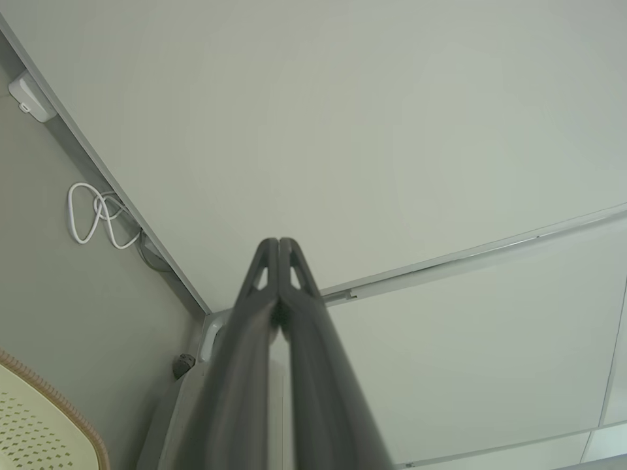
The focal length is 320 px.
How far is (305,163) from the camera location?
2.350 ft

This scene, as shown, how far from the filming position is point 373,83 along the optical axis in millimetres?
634

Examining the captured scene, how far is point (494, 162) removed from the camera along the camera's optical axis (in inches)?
29.31

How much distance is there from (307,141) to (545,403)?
56.23 inches

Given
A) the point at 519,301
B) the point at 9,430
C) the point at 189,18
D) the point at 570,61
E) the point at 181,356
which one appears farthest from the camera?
the point at 519,301

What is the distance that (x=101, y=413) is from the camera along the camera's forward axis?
585 mm

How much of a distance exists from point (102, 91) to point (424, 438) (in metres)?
1.72

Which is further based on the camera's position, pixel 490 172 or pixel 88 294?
pixel 490 172

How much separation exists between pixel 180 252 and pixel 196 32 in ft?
1.71

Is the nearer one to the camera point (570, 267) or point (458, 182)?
point (458, 182)

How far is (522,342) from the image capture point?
1.10 metres

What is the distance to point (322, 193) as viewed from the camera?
2.497ft

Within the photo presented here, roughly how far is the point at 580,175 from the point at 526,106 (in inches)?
9.58

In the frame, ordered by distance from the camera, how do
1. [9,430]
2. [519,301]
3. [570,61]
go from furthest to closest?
[519,301], [570,61], [9,430]

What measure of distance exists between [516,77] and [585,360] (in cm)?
107.3

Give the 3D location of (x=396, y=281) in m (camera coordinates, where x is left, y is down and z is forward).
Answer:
(-0.235, 0.131, 0.934)

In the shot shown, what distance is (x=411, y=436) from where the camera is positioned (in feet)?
4.69

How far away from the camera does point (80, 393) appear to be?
0.55 m

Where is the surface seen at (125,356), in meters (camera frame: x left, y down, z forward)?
(0.418, 0.273, 0.685)

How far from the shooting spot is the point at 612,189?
79.9cm

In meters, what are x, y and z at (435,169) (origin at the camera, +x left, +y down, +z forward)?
(-0.276, -0.150, 0.745)

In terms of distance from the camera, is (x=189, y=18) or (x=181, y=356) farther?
(x=181, y=356)

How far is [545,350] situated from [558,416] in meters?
0.51
